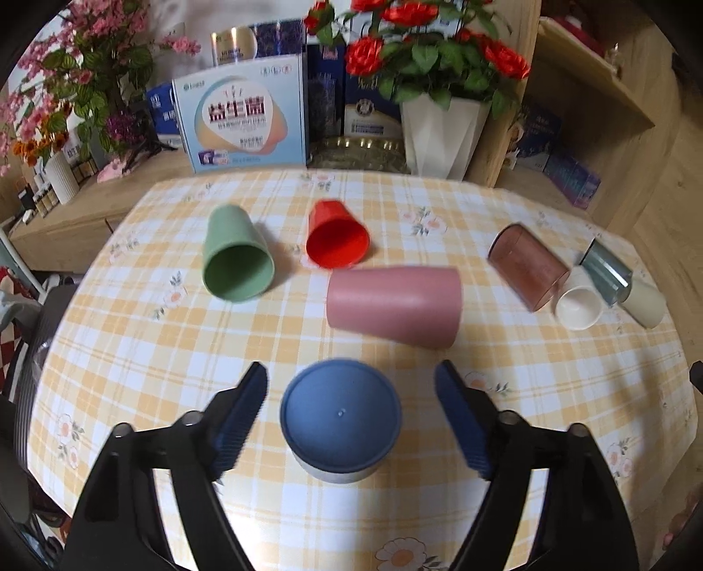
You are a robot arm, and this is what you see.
Input: Should I tell a person facing the camera to turn to their left from the pink cup at (404, 304) to find the green cup at (237, 262)?
Output: no
Input: Should I tell a person facing the camera to turn to their right from the green cup at (237, 262) to find the pink cup at (404, 304)?
Output: no
Input: If the red cup at (338, 240) and the pink cup at (404, 304) swapped places, would the red cup at (338, 240) look bigger to the camera afterward?
Output: yes
